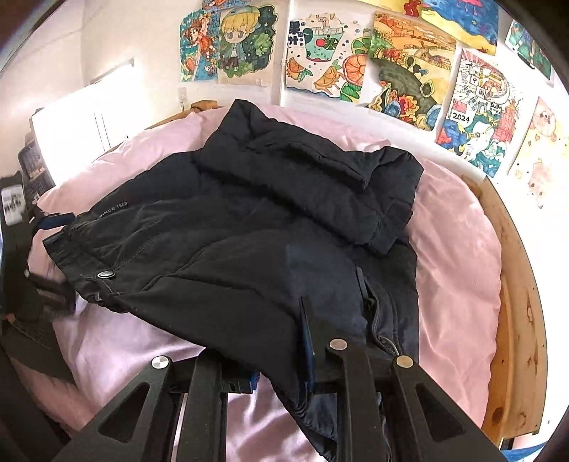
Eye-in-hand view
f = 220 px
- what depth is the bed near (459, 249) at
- 286 mm.
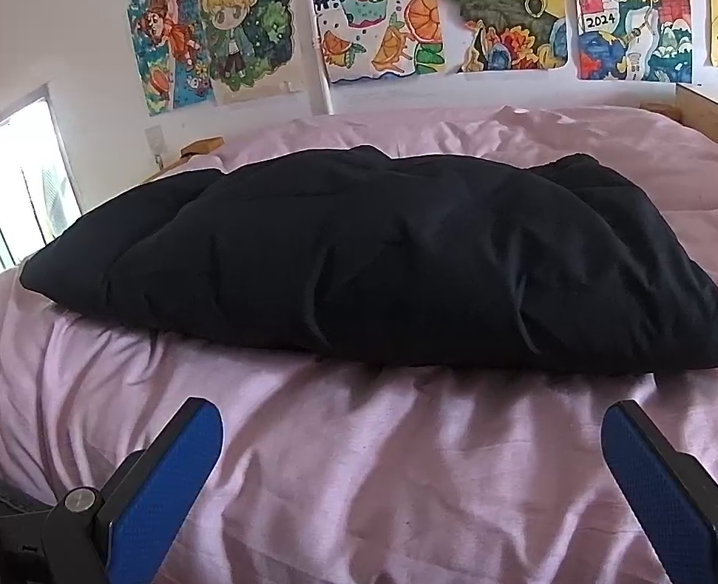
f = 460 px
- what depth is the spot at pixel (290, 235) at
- 224 mm.
